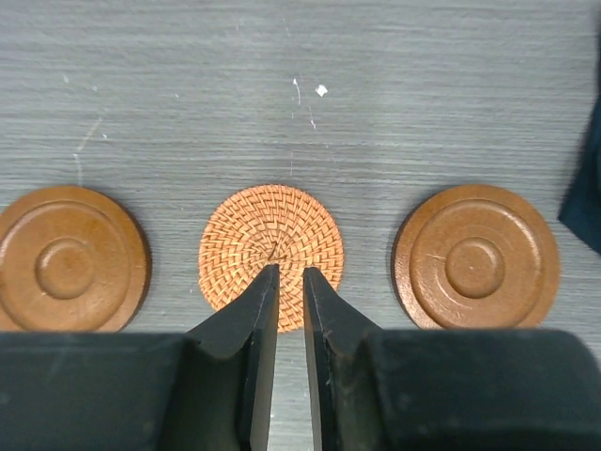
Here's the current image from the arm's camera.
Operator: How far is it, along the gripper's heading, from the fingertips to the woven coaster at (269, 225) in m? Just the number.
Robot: 0.078
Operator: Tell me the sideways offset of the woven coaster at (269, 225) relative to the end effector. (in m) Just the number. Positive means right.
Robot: -0.015
